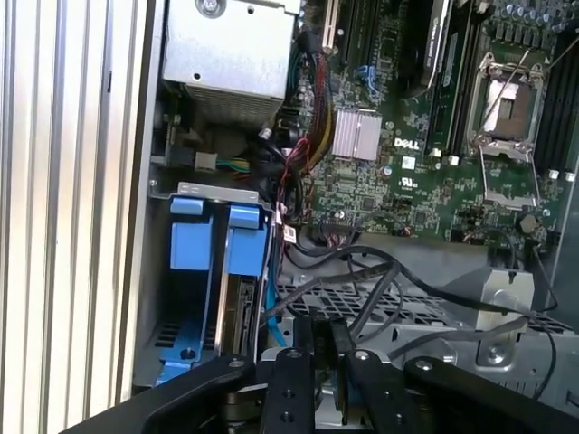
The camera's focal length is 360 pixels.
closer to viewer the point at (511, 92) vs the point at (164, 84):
point at (164, 84)
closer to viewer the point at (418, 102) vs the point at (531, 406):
point at (531, 406)
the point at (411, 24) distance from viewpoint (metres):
0.318
